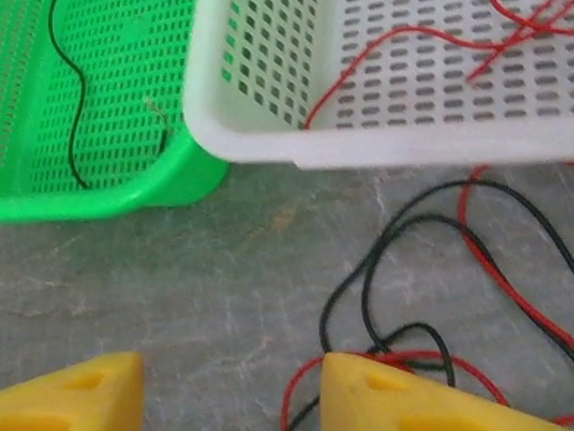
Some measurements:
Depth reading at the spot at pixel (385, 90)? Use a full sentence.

The range from the camera to the spot at pixel (385, 90) is 348 mm.

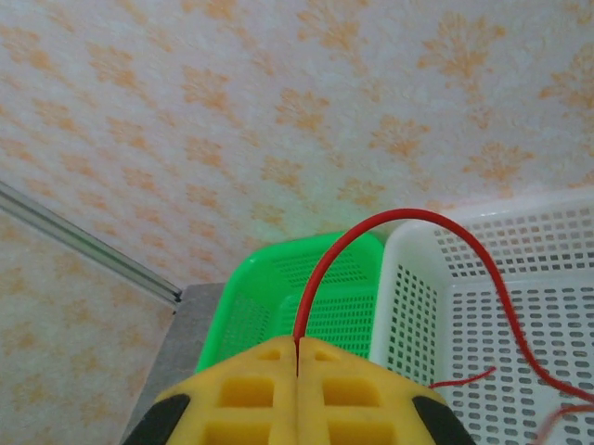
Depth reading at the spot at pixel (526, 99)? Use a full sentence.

The range from the camera to the spot at pixel (526, 99) is 277 mm.

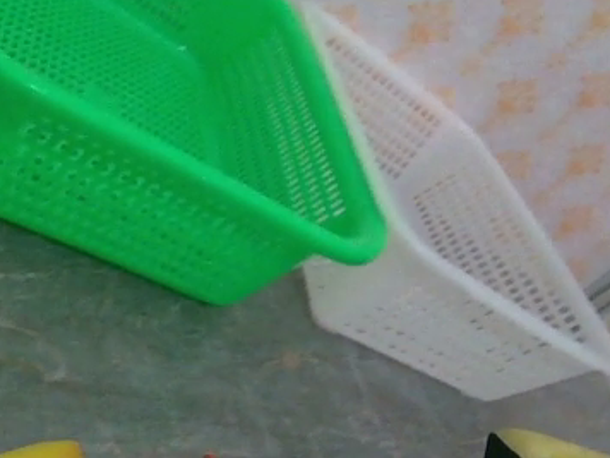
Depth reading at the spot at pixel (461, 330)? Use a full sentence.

The range from the camera to the spot at pixel (461, 330) is 443 mm.

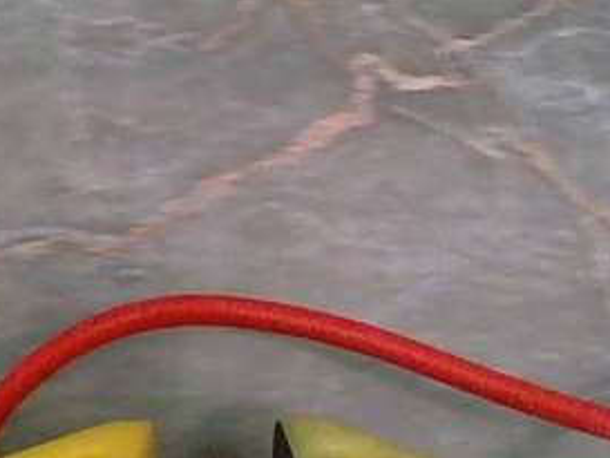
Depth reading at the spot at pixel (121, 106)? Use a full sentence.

The range from the camera to the spot at pixel (121, 106) is 104 mm.

